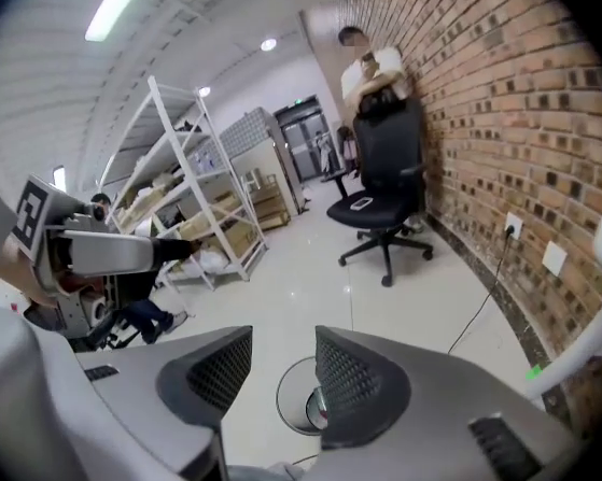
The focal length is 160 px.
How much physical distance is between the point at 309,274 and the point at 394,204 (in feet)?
2.57

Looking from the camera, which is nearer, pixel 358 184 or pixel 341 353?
pixel 341 353

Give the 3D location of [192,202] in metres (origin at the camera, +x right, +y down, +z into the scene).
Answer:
(-1.373, -0.492, 1.781)

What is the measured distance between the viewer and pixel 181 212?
1830mm

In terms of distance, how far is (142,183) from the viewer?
52.31 inches

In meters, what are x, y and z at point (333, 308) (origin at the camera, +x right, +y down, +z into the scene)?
(0.198, 0.405, 0.928)

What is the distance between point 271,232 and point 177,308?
157.7 cm

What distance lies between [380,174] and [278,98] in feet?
17.98

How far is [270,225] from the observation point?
8.181 feet

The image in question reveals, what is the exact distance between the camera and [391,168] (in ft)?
3.15

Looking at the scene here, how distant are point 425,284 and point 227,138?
3052 millimetres

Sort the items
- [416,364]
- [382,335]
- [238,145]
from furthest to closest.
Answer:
[238,145] > [382,335] > [416,364]

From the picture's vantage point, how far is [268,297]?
3.846 ft

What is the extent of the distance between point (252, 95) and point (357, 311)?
6.45 m

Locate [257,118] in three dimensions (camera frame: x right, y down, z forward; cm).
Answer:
(-59.6, -179.2, 201.5)

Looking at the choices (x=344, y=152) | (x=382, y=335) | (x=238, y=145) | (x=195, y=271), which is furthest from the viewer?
(x=344, y=152)

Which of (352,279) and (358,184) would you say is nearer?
(352,279)

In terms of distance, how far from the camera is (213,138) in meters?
1.39

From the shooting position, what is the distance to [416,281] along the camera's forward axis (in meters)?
0.89

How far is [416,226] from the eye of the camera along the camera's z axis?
1.33 m

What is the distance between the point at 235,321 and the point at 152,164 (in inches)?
62.99

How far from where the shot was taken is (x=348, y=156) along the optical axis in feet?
13.94

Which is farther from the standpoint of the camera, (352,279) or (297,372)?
(352,279)
